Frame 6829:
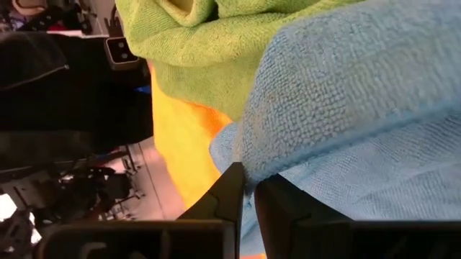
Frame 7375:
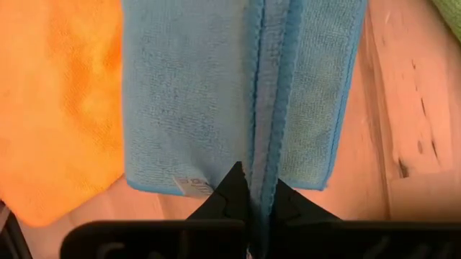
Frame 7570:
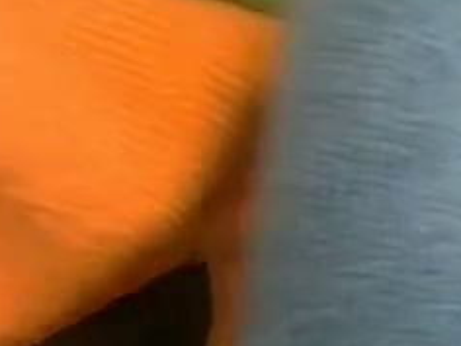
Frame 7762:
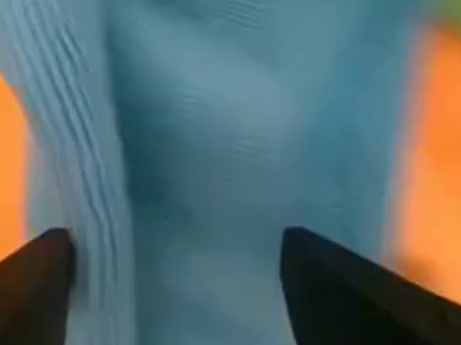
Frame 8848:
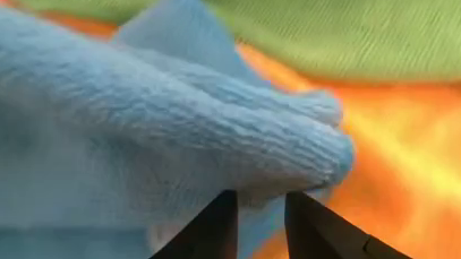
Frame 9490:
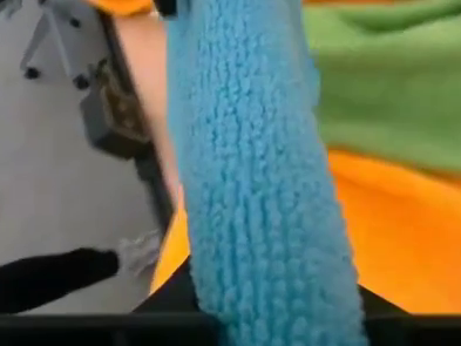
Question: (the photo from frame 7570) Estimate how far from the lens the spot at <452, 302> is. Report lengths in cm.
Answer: About 9.5 cm.

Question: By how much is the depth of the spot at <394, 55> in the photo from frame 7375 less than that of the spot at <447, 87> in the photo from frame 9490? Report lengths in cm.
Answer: 5.1 cm.

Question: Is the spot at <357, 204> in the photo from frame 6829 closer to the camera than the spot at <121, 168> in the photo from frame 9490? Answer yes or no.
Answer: Yes.

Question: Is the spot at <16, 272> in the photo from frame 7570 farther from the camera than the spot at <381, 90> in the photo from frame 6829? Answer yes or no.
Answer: Yes.

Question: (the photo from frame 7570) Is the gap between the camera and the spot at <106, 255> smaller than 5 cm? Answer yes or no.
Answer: No.

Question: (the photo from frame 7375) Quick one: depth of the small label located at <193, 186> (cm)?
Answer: About 13.6 cm.

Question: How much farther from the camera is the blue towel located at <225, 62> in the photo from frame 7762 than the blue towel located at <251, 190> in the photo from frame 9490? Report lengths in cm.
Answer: 8.7 cm.

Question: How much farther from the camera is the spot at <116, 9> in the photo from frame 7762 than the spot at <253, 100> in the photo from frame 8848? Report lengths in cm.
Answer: 3.8 cm.

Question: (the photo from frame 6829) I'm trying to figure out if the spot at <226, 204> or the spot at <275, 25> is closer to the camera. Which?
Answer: The spot at <226, 204>.

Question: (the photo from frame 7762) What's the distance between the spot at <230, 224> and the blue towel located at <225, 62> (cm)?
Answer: About 4.2 cm.

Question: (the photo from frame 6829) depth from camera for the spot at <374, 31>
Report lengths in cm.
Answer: About 7.4 cm.

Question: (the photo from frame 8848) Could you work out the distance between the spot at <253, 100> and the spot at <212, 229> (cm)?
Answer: About 4.0 cm.

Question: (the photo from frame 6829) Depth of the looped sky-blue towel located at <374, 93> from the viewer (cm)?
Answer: About 7.0 cm.

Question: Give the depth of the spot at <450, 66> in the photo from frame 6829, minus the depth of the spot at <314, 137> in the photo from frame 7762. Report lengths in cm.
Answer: -8.4 cm.

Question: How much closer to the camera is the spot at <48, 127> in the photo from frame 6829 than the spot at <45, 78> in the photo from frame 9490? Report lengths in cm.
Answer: 106.6 cm.

